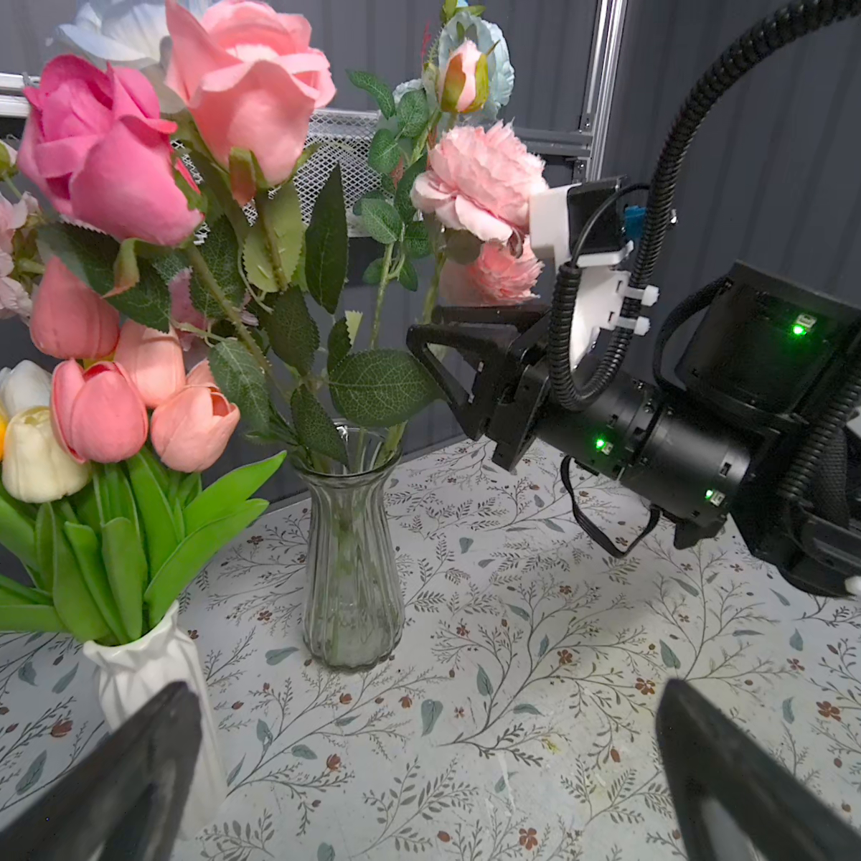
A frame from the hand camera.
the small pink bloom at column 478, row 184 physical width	0.06 m
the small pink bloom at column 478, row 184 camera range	0.25 m
